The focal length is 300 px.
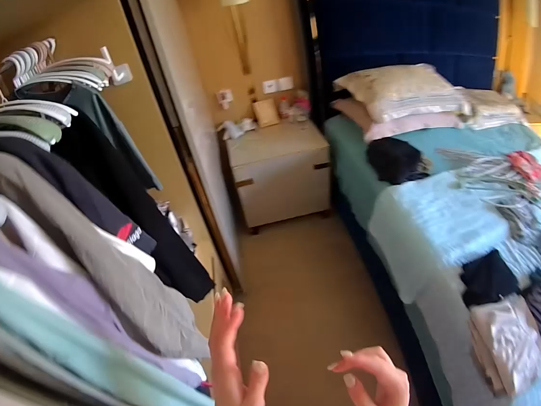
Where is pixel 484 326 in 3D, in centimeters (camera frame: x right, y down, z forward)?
(69.5, 36.1, 69.7)

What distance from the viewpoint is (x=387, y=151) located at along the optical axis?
1413 millimetres

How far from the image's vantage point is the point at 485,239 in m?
0.979

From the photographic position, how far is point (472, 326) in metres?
0.744

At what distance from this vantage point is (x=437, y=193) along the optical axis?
1.211m

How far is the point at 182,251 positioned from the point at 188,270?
0.070 meters

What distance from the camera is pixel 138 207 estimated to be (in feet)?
2.297

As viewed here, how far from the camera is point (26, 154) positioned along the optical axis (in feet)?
1.013

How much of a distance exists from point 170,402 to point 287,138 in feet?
5.444

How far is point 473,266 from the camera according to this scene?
2.979 feet

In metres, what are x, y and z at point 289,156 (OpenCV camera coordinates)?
(0.116, -0.280, 1.769)

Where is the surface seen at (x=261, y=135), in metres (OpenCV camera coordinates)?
(-0.050, -0.426, 1.849)

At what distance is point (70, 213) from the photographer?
341mm

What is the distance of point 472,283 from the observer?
2.760 feet

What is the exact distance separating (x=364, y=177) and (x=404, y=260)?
1.517 ft

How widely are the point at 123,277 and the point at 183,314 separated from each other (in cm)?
22.9
